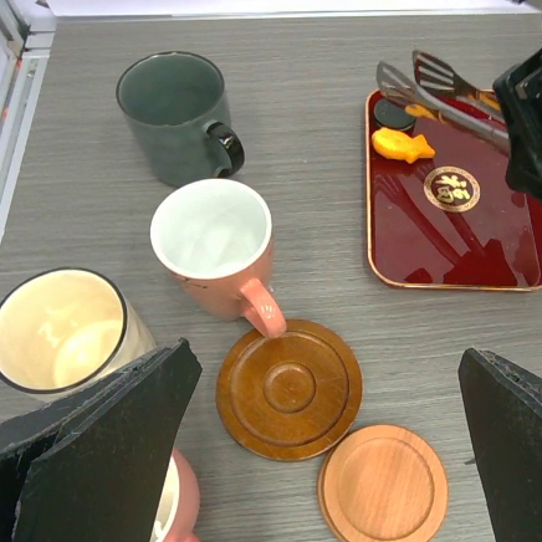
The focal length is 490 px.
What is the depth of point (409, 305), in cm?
42.2
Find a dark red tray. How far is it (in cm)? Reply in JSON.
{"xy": [489, 239], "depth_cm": 45.2}
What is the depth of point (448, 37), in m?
0.58
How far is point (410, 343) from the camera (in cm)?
40.6
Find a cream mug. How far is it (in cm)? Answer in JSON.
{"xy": [66, 328], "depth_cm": 35.8}
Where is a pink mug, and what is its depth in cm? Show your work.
Position in the image: (213, 224)
Edges: (204, 179), (223, 318)
Size in pixels = √((223 − 204)² + (318 − 179)²) = 140 px
True size ≈ 10.7 cm
Distance = focal length × true size ÷ size in pixels = 490 × 10.7 ÷ 140 = 37.5 cm
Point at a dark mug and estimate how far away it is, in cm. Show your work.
Position in the image: (170, 92)
Edges: (132, 131), (227, 105)
Size in pixels = √((227 − 132)² + (131 − 105)²) = 98 px
True size ≈ 8.1 cm
Distance = focal length × true size ÷ size in pixels = 490 × 8.1 ÷ 98 = 40.5 cm
